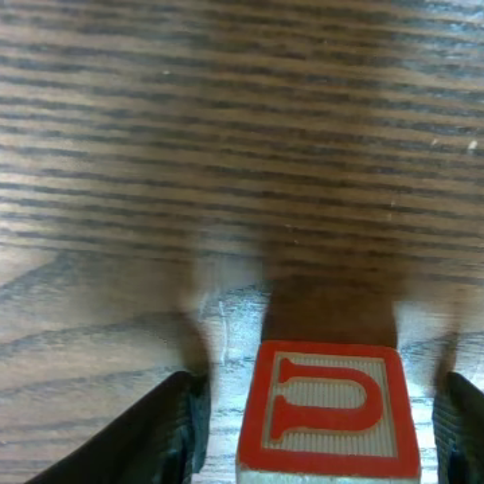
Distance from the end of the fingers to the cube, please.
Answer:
approximately 20 mm
